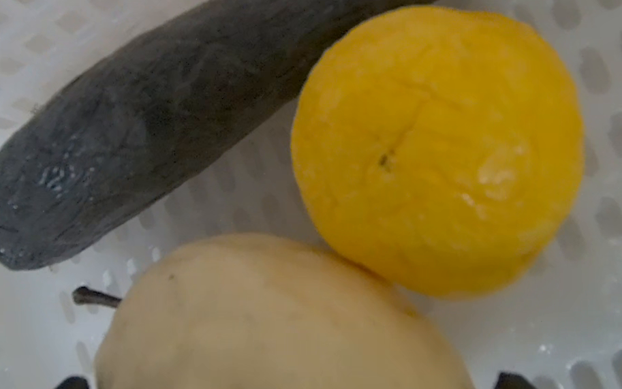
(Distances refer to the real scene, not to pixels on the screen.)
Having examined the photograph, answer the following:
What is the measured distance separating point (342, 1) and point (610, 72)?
67 mm

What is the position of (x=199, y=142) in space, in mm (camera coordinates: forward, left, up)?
(104, 26, 12)

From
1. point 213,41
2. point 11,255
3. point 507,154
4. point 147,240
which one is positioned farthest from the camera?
point 147,240

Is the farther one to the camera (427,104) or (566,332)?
(566,332)

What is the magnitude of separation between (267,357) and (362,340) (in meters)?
0.016

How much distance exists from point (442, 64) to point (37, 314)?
0.147 metres

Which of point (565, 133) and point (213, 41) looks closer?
point (565, 133)

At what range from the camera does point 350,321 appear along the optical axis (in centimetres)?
8.0

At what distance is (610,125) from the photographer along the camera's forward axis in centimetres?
11.1

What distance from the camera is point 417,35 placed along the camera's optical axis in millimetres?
76

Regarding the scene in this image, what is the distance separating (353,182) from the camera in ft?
0.257

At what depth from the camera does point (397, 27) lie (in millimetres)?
78

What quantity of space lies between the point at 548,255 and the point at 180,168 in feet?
0.302

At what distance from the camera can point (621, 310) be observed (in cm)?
11.5

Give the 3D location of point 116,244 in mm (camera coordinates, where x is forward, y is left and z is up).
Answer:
(144, 61, -14)

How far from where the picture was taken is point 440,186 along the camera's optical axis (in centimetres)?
7.2

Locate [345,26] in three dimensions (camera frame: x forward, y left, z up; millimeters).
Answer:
(94, -7, 33)

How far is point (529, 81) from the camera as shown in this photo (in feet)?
0.229

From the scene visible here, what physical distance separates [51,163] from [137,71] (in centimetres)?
2.9

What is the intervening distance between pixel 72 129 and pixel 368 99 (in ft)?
0.222

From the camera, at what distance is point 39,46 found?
0.366ft

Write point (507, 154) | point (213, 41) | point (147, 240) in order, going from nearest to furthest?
point (507, 154)
point (213, 41)
point (147, 240)

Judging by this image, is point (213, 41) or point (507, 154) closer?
point (507, 154)
